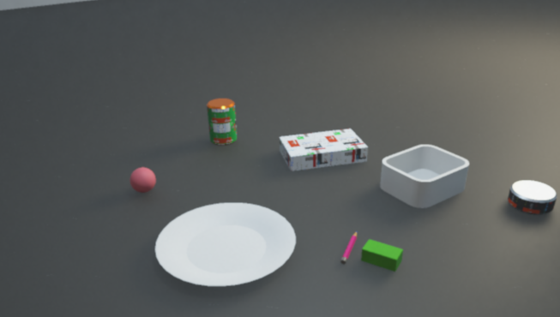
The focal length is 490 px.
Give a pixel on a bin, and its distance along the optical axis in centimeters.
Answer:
(424, 168), 118.0 centimeters

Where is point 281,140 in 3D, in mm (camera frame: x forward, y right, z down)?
(1253, 4, -44)

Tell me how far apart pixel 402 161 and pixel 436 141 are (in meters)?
0.238

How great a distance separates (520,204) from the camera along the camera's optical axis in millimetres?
1007

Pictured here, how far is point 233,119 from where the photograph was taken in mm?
1316

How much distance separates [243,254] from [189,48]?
1.613 meters

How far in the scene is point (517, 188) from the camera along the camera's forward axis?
1.027 m

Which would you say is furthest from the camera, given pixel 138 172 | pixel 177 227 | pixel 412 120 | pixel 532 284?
pixel 412 120

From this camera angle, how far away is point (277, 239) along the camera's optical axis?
36.28 inches

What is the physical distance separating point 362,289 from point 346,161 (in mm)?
452

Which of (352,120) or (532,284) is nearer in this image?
(532,284)

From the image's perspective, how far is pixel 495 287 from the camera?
813 millimetres

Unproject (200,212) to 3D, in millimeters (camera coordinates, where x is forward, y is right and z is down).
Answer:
(994, -163, 111)

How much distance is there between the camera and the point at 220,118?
1.292 m

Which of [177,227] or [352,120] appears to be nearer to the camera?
[177,227]

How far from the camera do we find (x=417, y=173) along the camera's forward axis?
1.162 m

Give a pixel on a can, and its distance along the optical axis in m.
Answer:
(221,122), 1.297 m

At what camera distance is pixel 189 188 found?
112.2cm

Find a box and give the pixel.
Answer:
(322, 149)

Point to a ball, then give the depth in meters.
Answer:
[142,180], 1.077 meters

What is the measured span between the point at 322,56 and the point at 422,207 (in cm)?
120.4
